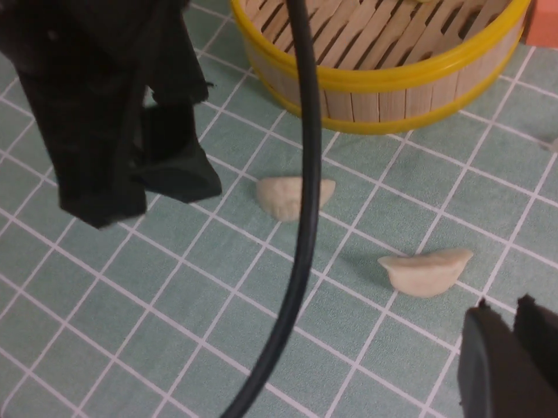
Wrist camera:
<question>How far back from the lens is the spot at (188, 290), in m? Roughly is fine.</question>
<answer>It's about 0.38 metres away.</answer>
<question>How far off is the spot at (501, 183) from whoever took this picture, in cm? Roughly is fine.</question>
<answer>I'd say 36 centimetres.</answer>
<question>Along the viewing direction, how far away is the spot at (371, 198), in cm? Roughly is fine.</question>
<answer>That's 38 centimetres.</answer>
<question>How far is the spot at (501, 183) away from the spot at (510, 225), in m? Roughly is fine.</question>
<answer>About 0.03 metres apart.</answer>
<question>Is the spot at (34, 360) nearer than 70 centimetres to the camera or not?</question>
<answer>yes</answer>
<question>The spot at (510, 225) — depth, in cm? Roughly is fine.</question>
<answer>35 centimetres.</answer>
